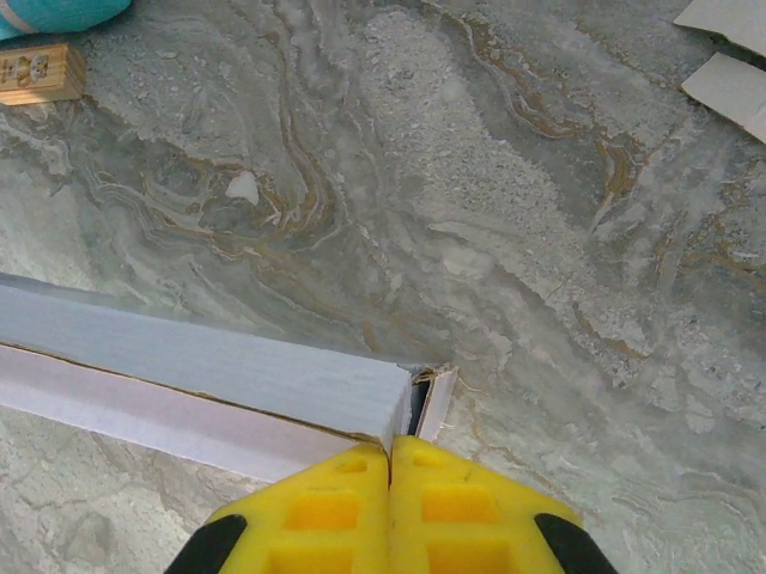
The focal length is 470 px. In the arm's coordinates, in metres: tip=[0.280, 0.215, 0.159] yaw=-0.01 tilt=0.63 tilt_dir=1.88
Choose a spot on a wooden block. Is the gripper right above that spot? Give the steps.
Wooden block: at (38, 74)
Where the gripper would land: (451, 402)
Offset right in the image ≈ -0.247 m
Offset up in the image ≈ 0.200 m
Image right, in the arm's axes = (cos(yaw), sin(yaw)) = (cos(-0.01), sin(-0.01)) = (1.000, -0.010)
Image up, in the arm's axes = (-sin(yaw), cos(yaw)) = (0.010, 1.000)
Move = offset right × image right + offset up × image up = -0.247 × (1.000, -0.010) + 0.200 × (0.010, 1.000) = (-0.245, 0.202) m
Goal = tip + move = (0.280, 0.215) + (-0.245, 0.202) = (0.035, 0.417) m
Distance to move = √((-0.245)² + 0.202²) = 0.318 m
Lined up (within 0.02 m)? 0.318 ≥ 0.02, so no
